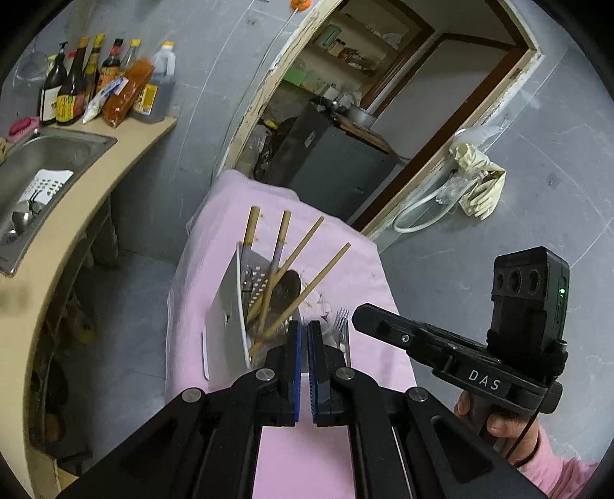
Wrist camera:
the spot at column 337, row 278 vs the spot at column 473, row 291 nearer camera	The spot at column 337, row 278.
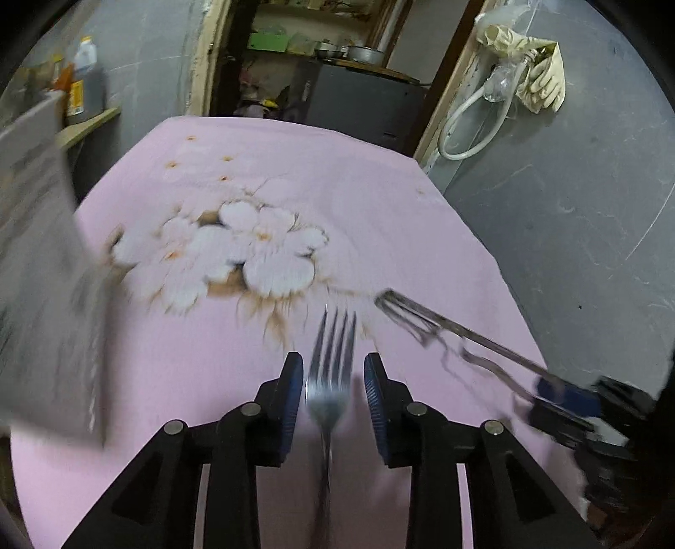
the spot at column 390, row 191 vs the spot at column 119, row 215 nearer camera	The spot at column 119, row 215.
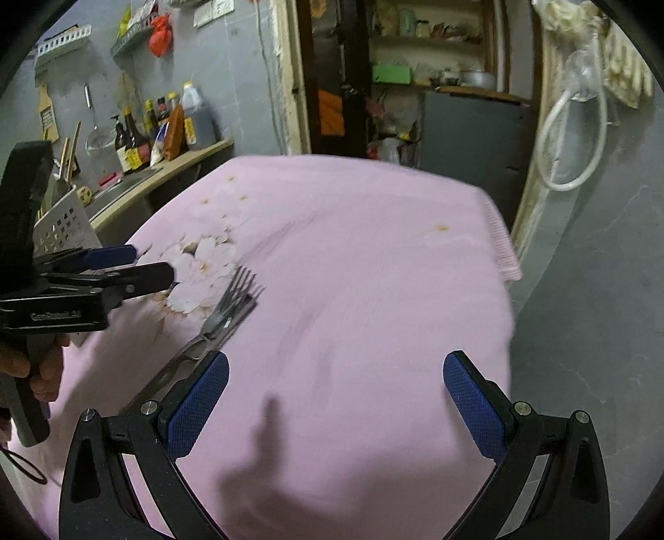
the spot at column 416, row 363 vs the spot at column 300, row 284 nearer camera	The spot at column 416, row 363.
